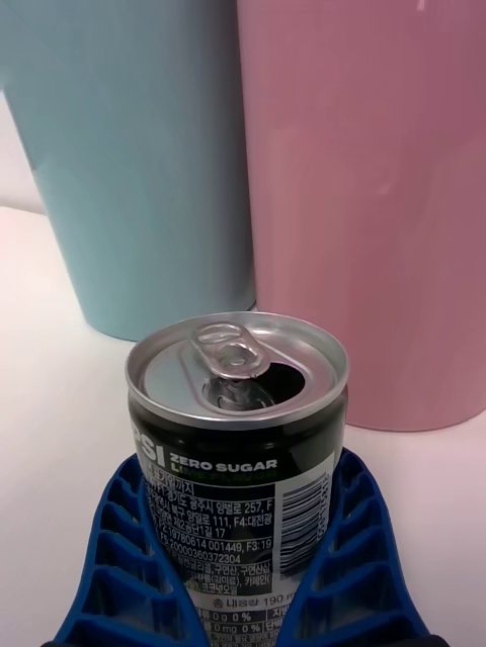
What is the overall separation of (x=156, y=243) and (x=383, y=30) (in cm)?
15.0

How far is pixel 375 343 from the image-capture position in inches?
6.86

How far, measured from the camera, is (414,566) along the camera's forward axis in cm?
14.9

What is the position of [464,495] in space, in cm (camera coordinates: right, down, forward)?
(9.8, 7.4, 17.1)

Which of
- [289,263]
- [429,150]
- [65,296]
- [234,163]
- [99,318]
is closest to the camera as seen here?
[429,150]

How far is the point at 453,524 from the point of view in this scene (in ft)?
0.529

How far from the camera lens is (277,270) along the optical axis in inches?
7.52

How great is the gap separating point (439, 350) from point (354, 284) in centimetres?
4.9

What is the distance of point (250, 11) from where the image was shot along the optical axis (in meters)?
0.142

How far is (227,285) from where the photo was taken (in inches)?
10.24

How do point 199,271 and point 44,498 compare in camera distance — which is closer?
point 44,498

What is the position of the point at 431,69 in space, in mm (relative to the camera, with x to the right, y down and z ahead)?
(56, -75, 114)

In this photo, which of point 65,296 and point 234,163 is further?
point 65,296

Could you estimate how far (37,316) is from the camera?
316mm

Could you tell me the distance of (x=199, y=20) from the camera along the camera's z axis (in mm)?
177

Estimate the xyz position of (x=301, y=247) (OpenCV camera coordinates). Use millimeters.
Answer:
(27, -34, 170)

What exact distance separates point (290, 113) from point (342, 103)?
22 mm

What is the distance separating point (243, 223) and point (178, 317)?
0.072 meters

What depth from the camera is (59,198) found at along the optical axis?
22.6 centimetres

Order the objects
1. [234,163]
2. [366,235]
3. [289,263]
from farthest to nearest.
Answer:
[234,163]
[289,263]
[366,235]

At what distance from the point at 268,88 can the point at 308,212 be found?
0.048 m

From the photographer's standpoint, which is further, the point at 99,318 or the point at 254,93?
the point at 99,318

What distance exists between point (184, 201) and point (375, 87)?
0.393ft
